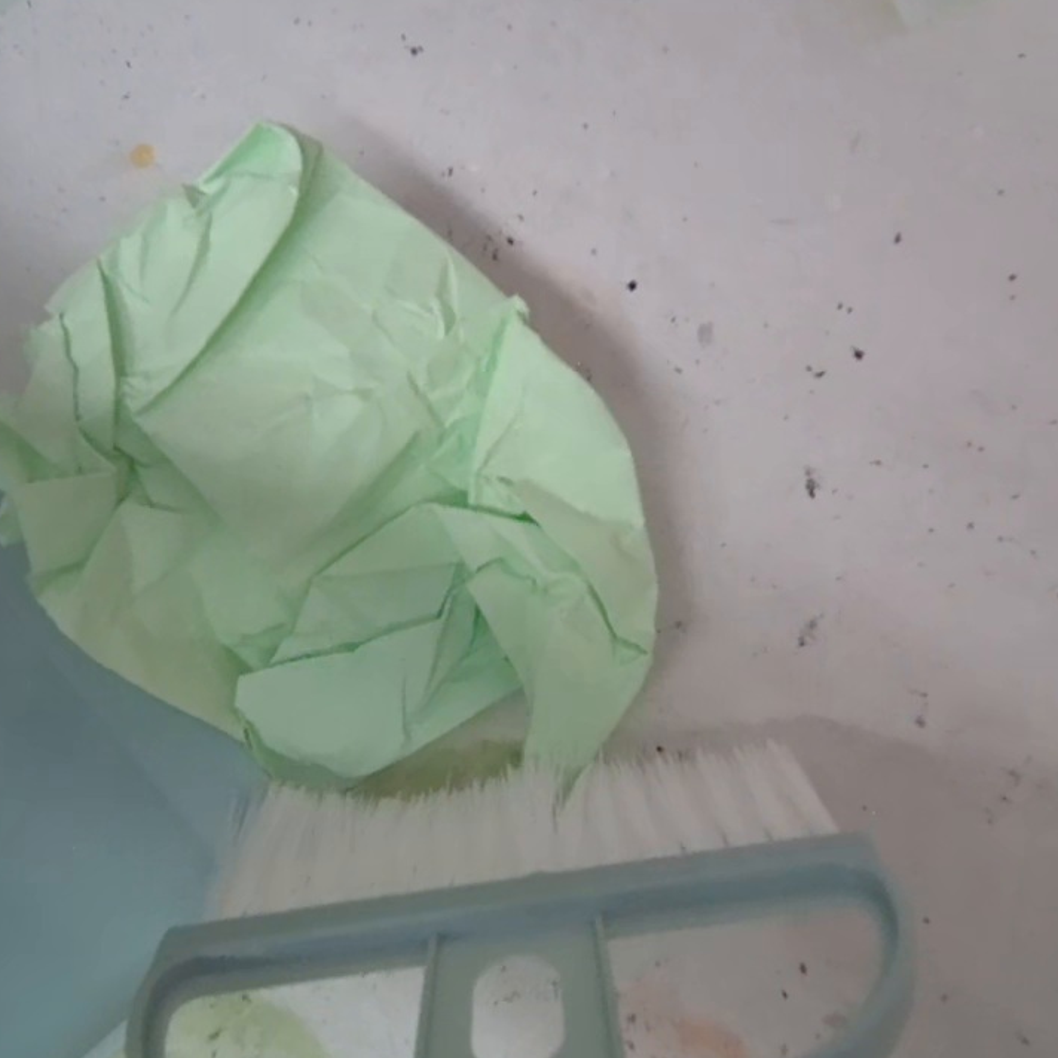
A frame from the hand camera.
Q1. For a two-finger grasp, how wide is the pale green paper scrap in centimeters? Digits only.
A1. 9.7

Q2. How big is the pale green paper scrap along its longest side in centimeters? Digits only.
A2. 13.6

